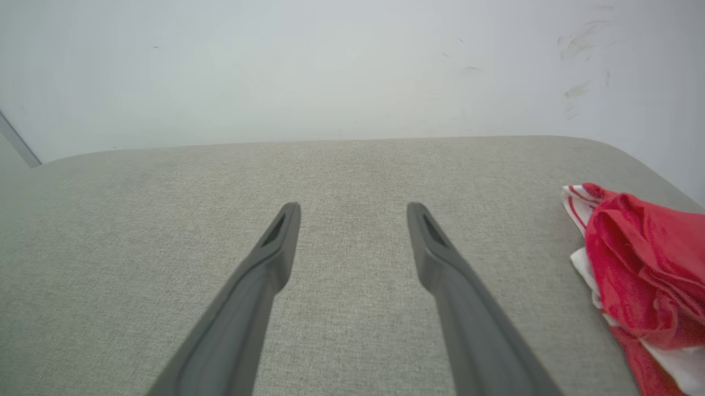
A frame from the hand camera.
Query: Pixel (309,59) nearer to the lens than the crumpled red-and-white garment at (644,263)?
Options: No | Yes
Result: No
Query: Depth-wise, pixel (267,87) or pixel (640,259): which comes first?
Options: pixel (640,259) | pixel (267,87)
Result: pixel (640,259)
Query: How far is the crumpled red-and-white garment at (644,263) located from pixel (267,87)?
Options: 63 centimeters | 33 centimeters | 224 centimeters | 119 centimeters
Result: 63 centimeters
